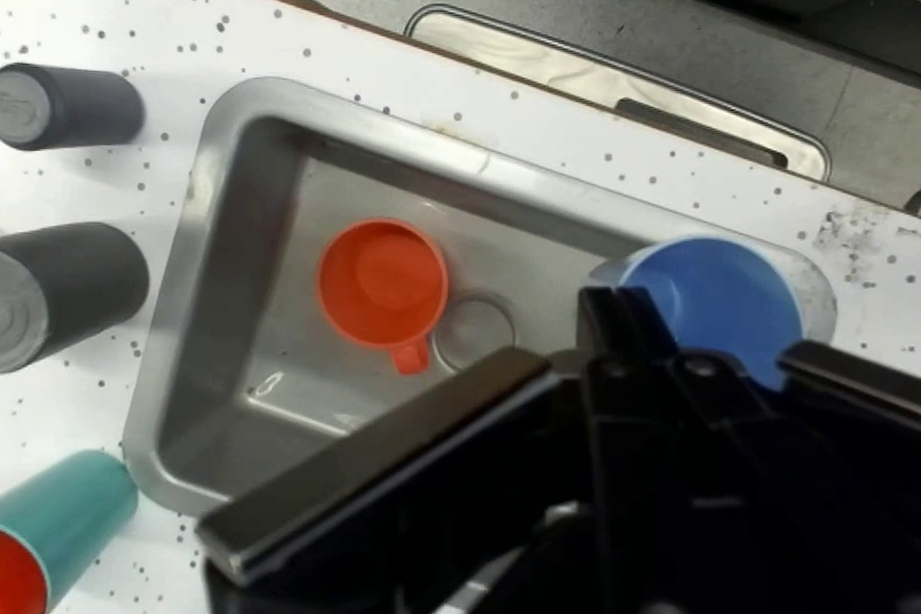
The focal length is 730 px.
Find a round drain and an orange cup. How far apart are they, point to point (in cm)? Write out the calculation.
Round drain: at (475, 330), depth ≈ 36.5 cm
Orange cup: at (382, 268), depth ≈ 35.8 cm
Gap across the image ≈ 5.5 cm
Depth gap = 36.5 − 35.8 = 0.7 cm
Distance = √(gap across the image² + depth gap²) = √(5.5² + 0.7²) = 5.5 cm
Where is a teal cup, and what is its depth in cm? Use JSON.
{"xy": [67, 507], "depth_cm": 27.8}
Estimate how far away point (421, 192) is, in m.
0.356
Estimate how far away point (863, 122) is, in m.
0.835
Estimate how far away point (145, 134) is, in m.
0.288
